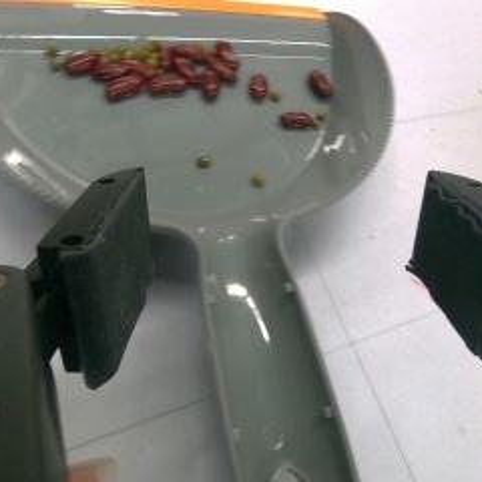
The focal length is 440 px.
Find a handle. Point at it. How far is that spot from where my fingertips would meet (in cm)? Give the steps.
Where the fingertips would meet: at (276, 222), depth ≈ 10.8 cm
Handle: at (284, 428), depth ≈ 13.7 cm
Forward = object depth − fingertip depth = 13.7 − 10.8 = 2.9 cm
Right of the fingertips ≈ 0.4 cm
Down from the fingertips ≈ 6.4 cm
Distance = √(forward² + right² + down²) = √(2.9² + 0.4² + 6.4²) = 7.0 cm
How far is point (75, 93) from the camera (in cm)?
18.0
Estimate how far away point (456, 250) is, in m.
0.09
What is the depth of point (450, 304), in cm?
9.3
